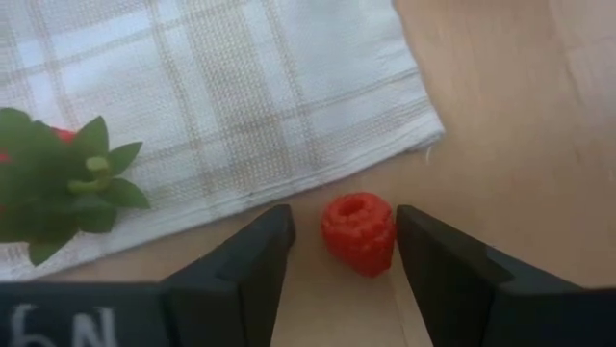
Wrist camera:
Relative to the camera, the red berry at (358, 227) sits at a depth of 9 cm.
